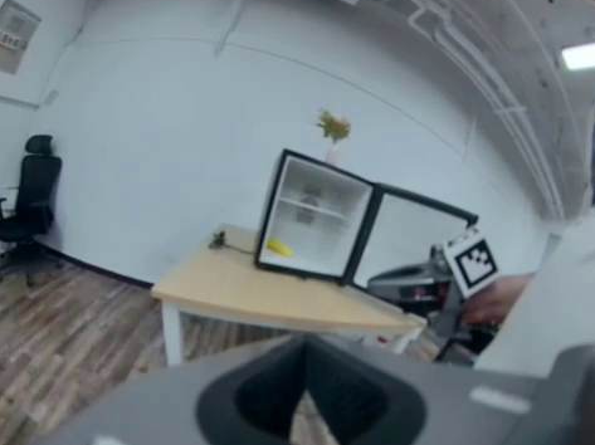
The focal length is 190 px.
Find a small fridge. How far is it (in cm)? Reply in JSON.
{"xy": [344, 228], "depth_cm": 89.8}
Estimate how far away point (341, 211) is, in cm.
94.7
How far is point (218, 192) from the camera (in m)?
1.31
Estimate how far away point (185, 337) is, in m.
1.10
